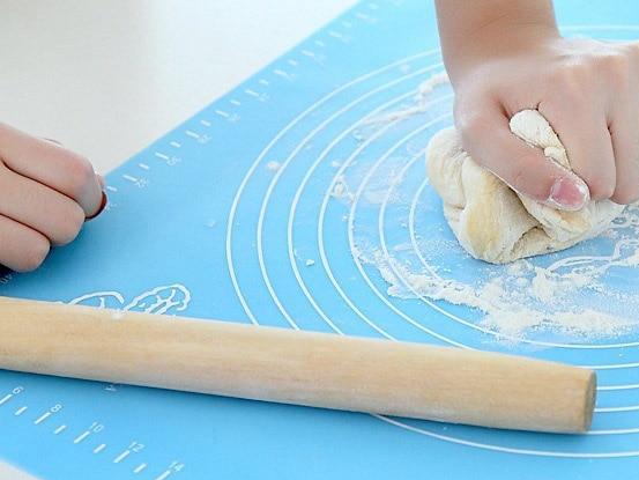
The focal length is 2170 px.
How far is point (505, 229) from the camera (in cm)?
87.7
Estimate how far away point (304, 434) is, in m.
0.806
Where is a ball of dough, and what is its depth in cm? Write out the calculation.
Location: (500, 205)
Opposite edges: (426, 165), (595, 235)
Apparent size = sqrt((595 - 426)^2 + (235 - 165)^2) = 183 px
Actual size ≈ 7.4 cm
Depth = focal length * actual size / apparent size = 2170 * 7.4 / 183 = 87.7 cm
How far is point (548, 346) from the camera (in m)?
0.837
